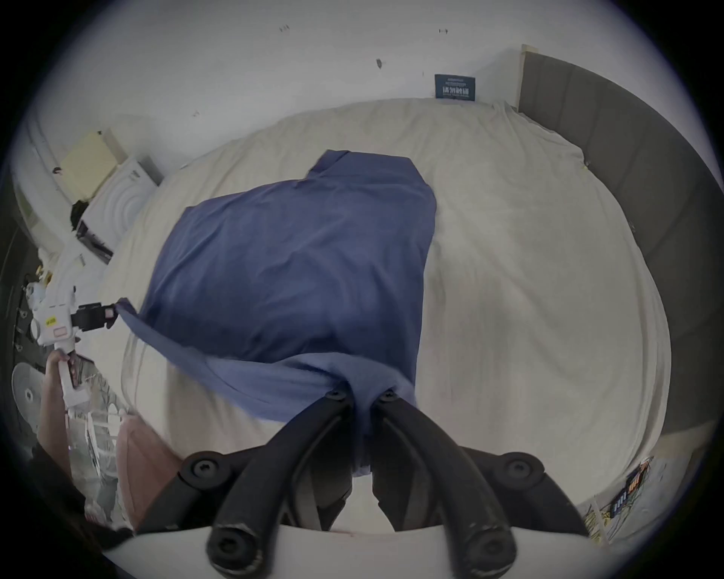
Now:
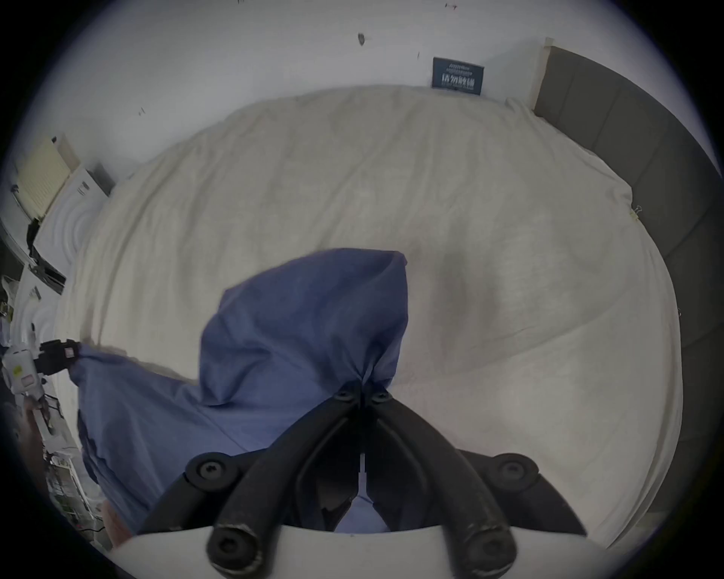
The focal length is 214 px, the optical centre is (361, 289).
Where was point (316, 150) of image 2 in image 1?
[357, 143]
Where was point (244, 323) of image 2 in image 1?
[330, 207]
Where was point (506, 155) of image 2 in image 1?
[474, 139]
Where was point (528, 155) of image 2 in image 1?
[491, 138]
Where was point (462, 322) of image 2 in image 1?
[434, 203]
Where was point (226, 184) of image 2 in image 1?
[299, 161]
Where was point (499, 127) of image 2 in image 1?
[476, 123]
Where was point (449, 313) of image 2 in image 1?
[427, 201]
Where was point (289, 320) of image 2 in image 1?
[354, 202]
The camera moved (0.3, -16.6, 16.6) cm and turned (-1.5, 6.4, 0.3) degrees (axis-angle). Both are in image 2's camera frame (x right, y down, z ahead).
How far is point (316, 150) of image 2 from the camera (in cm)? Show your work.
Same point in image 1: (357, 143)
Lens distortion: too large to triangulate
Depth ≈ 26.5 cm
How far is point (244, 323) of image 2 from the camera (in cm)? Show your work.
Same point in image 1: (330, 207)
Lens distortion: too large to triangulate
Depth ≈ 14.7 cm
